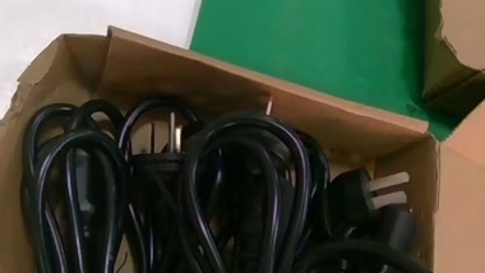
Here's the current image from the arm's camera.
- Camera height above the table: 10.5 inches
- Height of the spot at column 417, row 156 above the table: 1.7 inches
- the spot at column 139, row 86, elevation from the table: 0.9 inches
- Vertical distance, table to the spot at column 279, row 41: 0.0 inches
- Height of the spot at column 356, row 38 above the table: 0.0 inches
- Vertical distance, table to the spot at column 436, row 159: 2.1 inches
